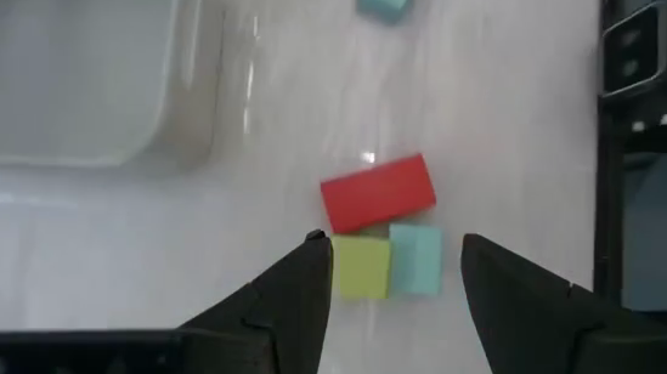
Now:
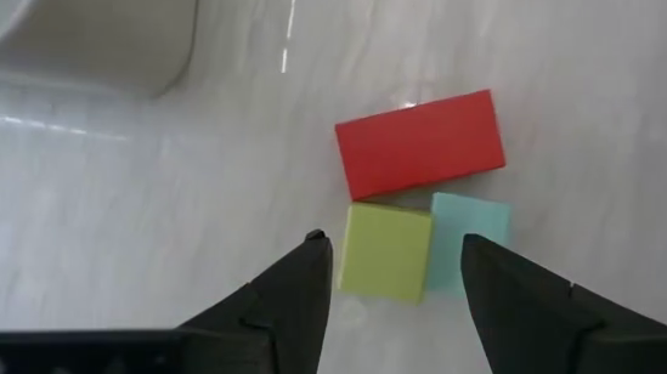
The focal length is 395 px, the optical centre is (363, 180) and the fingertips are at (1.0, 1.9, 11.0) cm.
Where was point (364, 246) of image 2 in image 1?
[345, 264]
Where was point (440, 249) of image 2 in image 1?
[398, 263]
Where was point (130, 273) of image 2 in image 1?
[164, 301]
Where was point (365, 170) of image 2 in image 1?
[341, 212]
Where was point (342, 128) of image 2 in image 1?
[325, 185]
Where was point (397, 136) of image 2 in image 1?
[363, 188]
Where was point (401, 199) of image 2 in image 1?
[365, 232]
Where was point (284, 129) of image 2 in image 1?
[282, 189]
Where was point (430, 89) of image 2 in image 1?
[383, 154]
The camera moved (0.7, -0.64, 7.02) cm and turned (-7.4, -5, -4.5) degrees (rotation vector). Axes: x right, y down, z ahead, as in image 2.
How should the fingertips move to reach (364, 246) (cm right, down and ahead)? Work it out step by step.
Same point in image 1: (345, 264)
Lens distortion: small
With the camera's turn undone = (345, 264) rotated by (7.4, 5, 4.5) degrees = (375, 212)
Shift in y = 212 - 246 = -34 px
Pixels from centre = 212 - 180 = 32 px
Depth = (focal length · move down - pixels from centre · move ahead) / shift = (395 · (-0.64) - 32 · 7.02) / (-34) = (-252.8 - 224.64) / (-34) = -477.44 / (-34) = 14.0 cm
Right of the camera = (x - centre x) · depth / focal length = (364 - 363) · 14.0 / 395 = 0.0 cm
Down from the camera = (y - centre y) · depth / focal length = (246 - 180) · 14.0 / 395 = 2.3 cm
From the fingertips = (right, down, depth) - fingertips = (0.0, 2.3, 14.0) - (1.0, 1.9, 11.0) = (-1.0, 0.4, 3.0) cm
Between the fingers? no
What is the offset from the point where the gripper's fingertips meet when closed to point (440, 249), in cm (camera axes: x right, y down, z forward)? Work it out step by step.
Same point in image 1: (398, 263)
Lens distortion: small
With the camera's turn undone = (398, 263) rotated by (7.4, 5, 4.5) degrees = (427, 215)
Shift in y = 215 - 249 = -34 px
Pixels from centre = 215 - 180 = 35 px
Depth = (focal length · move down - pixels from centre · move ahead) / shift = (395 · (-0.64) - 35 · 7.02) / (-34) = (-252.8 - 245.7) / (-34) = -498.5 / (-34) = 14.7 cm
Right of the camera = (x - centre x) · depth / focal length = (440 - 363) · 14.7 / 395 = 2.9 cm
Down from the camera = (y - centre y) · depth / focal length = (249 - 180) · 14.7 / 395 = 2.6 cm
From the fingertips = (right, down, depth) - fingertips = (2.9, 2.6, 14.7) - (1.0, 1.9, 11.0) = (1.9, 0.7, 3.7) cm
Between the fingers? no
